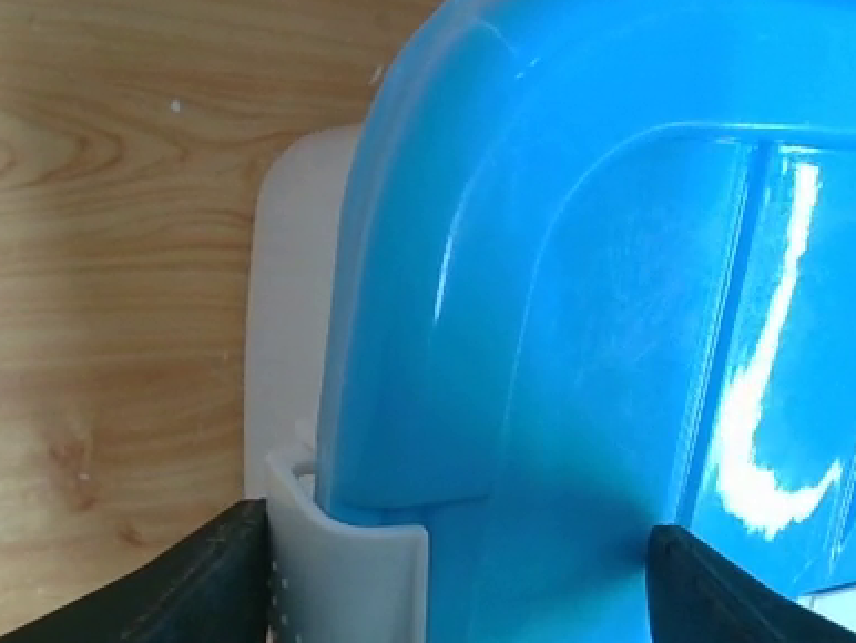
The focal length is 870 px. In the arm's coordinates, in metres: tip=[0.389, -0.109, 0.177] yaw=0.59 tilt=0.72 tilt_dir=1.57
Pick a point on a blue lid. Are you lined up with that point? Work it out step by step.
Blue lid: at (772, 262)
Where the gripper would land if it went straight down: (464, 534)
Gap right in the image ≈ 0.038 m
Gap up in the image ≈ 0.048 m
Image right, in the arm's axes = (cos(yaw), sin(yaw)) = (cos(0.59), sin(0.59)) = (0.831, 0.556)
Image up, in the arm's axes = (-sin(yaw), cos(yaw)) = (-0.556, 0.831)
Move = gap right × image right + gap up × image up = 0.038 × (0.831, 0.556) + 0.048 × (-0.556, 0.831) = (0.005, 0.061) m
Target = tip + move = (0.389, -0.109) + (0.005, 0.061) = (0.394, -0.048) m
Distance to move = √(0.005² + 0.061²) = 0.061 m
Lined up (within 0.02 m)? 0.061 ≥ 0.02, so no
